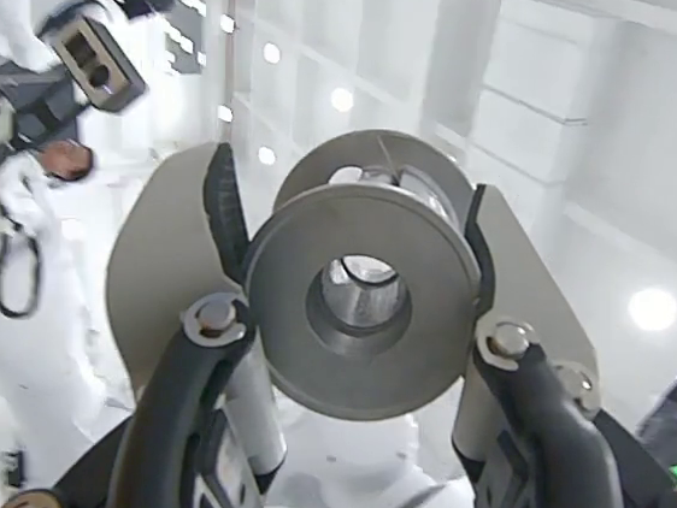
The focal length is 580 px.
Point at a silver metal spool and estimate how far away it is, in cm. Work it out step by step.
Pixel: (360, 285)
Edge pixels: (361, 182), (361, 419)
Span in pixels = 419 − 182 = 237 px
Real span ≈ 4.8 cm
Depth = focal length × real span / span in pixels = 580 × 4.8 / 237 = 11.7 cm
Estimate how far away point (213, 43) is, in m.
8.490
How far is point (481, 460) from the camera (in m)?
0.093
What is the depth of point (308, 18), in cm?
754.4
